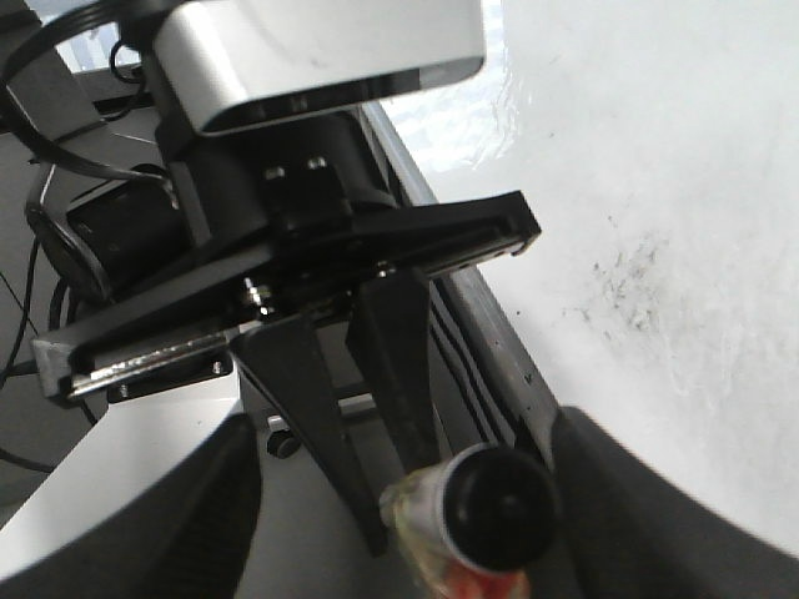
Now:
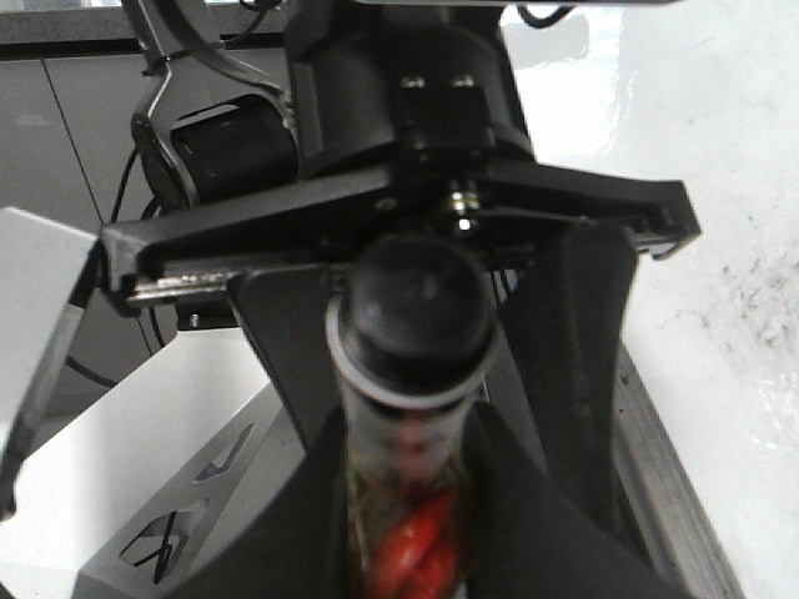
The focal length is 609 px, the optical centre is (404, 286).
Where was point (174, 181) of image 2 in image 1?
[78, 261]
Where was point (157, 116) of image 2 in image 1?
[50, 201]
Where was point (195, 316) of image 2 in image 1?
[123, 387]
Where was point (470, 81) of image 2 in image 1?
[322, 162]
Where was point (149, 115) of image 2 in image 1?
[41, 201]
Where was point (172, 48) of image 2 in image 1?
[54, 134]
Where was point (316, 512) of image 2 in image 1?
on the gripper
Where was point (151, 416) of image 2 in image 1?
[94, 493]
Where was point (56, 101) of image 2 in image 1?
out of view
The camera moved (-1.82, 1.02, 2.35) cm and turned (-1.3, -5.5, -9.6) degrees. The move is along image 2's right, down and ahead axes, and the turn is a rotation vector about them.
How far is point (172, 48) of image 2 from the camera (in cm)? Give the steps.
In image 1: (54, 134)
Lens distortion: small
Corrected for the turn = (54, 134) rotated by (1.3, 5.5, 9.6) degrees = (155, 77)
Parallax in y = 77 - 48 = 29 px
Pixels from centre = 77 - 286 = -209 px
Depth = (focal length * move down - pixels from centre * move ahead) / parallax = (609 * 1.02 - (-209) * 2.35) / 29 = (621.18 - (-491.15)) / 29 = 1112.33 / 29 = 38.4 cm
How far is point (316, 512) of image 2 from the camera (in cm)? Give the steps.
In image 1: it moves with the camera, so can't triangulate
Depth by eye ≈ 8.5 cm
